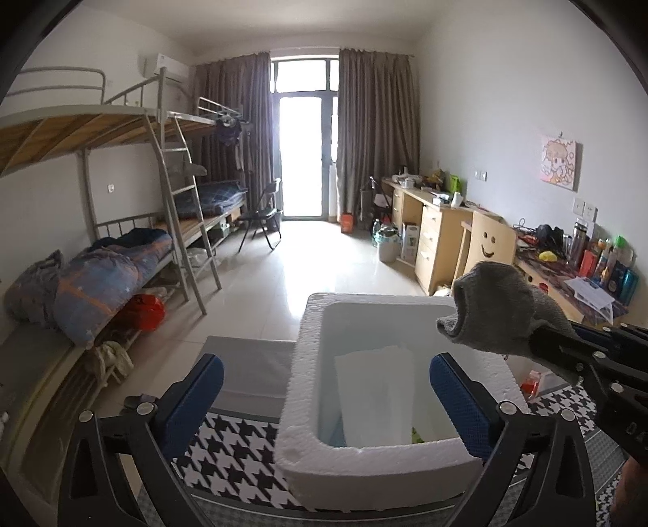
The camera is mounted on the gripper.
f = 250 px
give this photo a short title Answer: dorm room with bunk beds and desks
Looking at this photo, what's the depth of the spot at (x=264, y=94) (feet)? Roughly is fine. Write numbers in words. Answer: nine feet
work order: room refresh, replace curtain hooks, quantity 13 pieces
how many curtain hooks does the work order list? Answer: the work order lists 13 pieces.
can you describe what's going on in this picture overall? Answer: it's a bright room with metal bunk beds along the left wall and cluttered wooden desks along the right, with a glass door between long curtains at the back. up front, an open white box sits on a patterned black-and-white surface, with dark gripper parts around it. a gripper on the right is holding a grey cloth.
Which of the white foam box @ (x=298, y=405) and the spot at (x=185, y=294) is at the front, depth-wise? Answer: the white foam box @ (x=298, y=405)
Give me the depth of the spot at (x=410, y=248). Give it in feet. Roughly is fine. Write numbers in words. Answer: eight feet
The spot at (x=342, y=72) is how far from the camera (feet)? Roughly is fine. Write numbers in words. Answer: eight feet
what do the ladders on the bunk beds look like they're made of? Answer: grey painted metal
